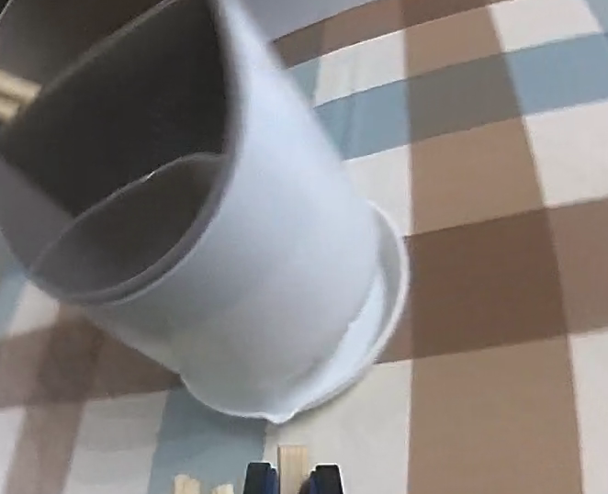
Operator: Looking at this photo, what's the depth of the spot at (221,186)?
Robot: That's 14.7cm.
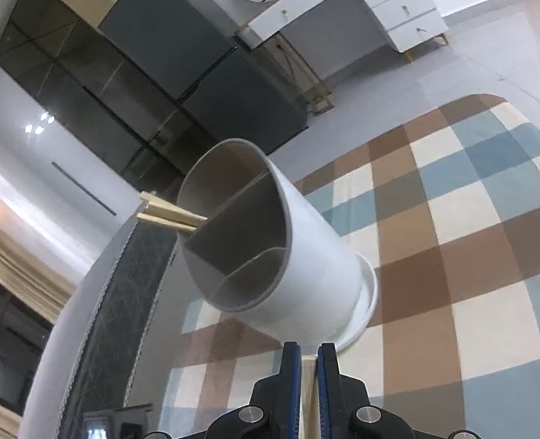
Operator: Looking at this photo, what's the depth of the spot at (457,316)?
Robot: That's 19.5cm.
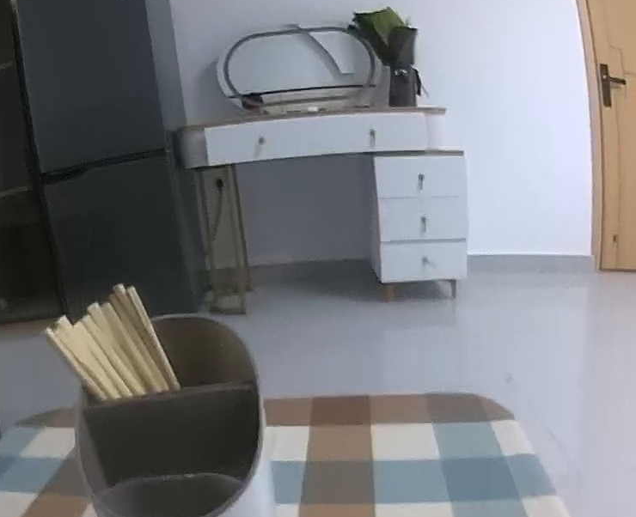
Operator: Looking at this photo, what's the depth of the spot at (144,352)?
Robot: That's 31.0cm.
